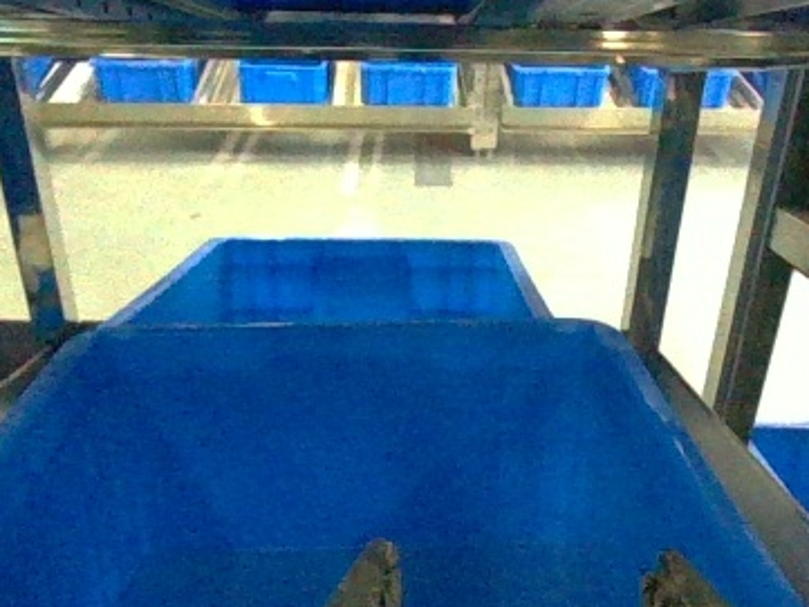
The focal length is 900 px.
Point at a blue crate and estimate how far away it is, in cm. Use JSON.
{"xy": [229, 283], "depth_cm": 97.3}
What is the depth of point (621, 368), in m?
0.513
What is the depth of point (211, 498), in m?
0.591
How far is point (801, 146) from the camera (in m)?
0.871
